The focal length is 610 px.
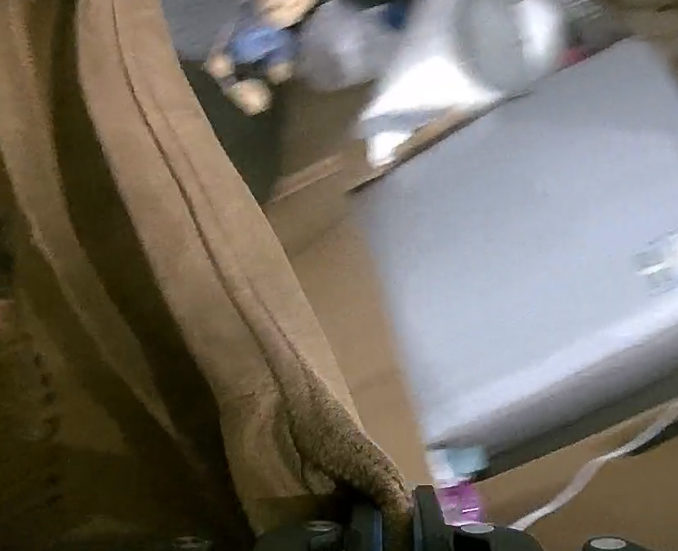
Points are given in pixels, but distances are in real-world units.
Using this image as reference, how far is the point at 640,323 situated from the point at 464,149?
39.7 cm

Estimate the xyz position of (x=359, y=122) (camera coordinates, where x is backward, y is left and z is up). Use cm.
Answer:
(-100.8, -3.1, 25.9)

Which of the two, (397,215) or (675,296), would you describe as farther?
(397,215)

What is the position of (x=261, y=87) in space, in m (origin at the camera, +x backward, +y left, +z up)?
(-1.099, 0.148, 0.352)

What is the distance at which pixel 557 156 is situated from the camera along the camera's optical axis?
0.848 m

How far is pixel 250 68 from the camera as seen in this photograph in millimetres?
1109

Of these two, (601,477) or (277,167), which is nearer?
(601,477)

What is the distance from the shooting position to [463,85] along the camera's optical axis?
37.57 inches

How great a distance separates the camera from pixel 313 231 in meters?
1.045

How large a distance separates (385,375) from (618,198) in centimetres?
41.3

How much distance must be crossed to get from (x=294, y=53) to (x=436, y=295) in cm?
55.7

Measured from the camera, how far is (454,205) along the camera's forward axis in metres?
0.933

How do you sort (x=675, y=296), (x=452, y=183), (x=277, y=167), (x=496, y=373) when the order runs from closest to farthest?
(x=675, y=296) → (x=496, y=373) → (x=452, y=183) → (x=277, y=167)

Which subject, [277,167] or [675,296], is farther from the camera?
[277,167]

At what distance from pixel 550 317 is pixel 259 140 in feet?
1.930

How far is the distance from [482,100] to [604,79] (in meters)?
0.214

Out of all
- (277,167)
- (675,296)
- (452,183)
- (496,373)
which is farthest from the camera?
(277,167)

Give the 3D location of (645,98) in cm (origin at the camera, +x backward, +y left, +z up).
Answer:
(-78.5, -43.7, 27.3)

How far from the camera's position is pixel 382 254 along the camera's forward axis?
0.982 metres

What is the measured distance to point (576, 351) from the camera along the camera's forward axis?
773 millimetres

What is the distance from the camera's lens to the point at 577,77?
2.854ft

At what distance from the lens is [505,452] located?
3.349ft

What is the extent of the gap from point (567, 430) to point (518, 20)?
2.235 feet
